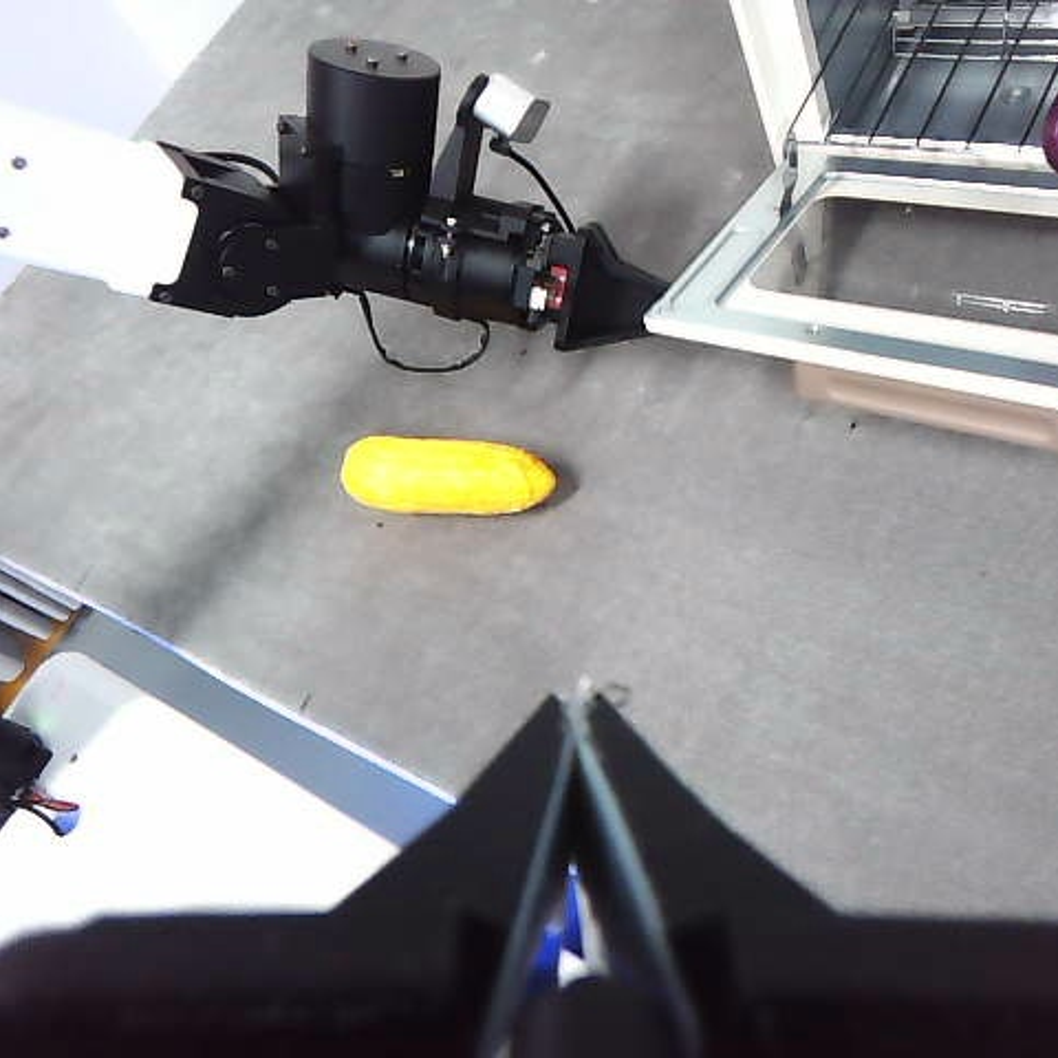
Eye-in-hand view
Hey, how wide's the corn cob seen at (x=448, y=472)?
Close to 0.041 meters.
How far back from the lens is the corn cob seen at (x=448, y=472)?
It's about 0.536 meters away.
